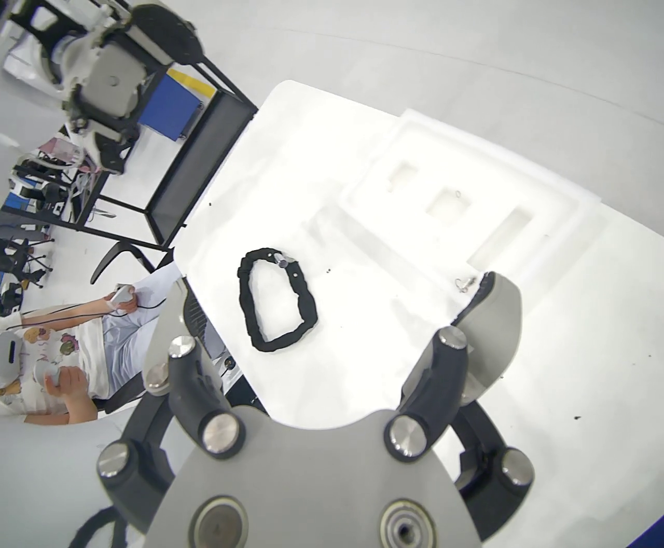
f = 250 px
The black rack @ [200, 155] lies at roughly 1216 millimeters from the camera.
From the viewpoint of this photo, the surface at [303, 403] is 448 millimeters away.
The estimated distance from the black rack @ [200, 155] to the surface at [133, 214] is 1686 millimeters.
